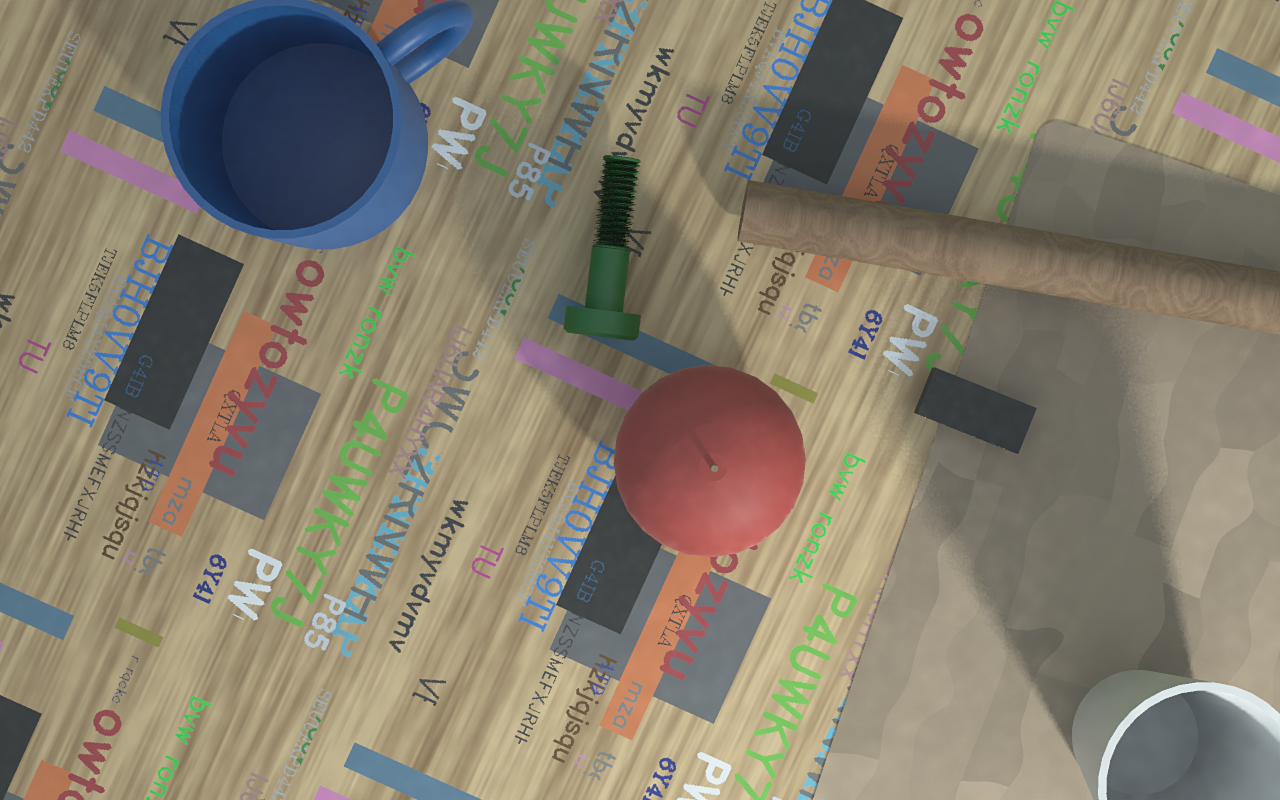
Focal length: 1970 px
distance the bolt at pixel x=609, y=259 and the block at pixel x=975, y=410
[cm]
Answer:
16.1
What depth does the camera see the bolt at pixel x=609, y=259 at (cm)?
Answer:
78.5
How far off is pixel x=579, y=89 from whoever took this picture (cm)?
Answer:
80.5
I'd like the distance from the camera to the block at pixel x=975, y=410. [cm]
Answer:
80.0
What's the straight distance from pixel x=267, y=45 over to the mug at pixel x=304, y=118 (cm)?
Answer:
3.6
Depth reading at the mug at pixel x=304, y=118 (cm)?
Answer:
80.1
